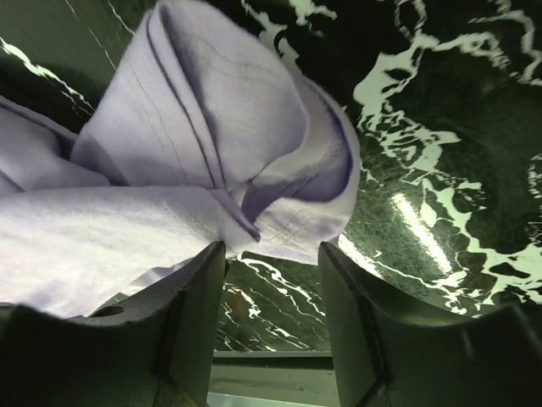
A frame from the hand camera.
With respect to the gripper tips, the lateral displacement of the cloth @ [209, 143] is 2.5 cm to the left.
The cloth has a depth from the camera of 13.6 cm.
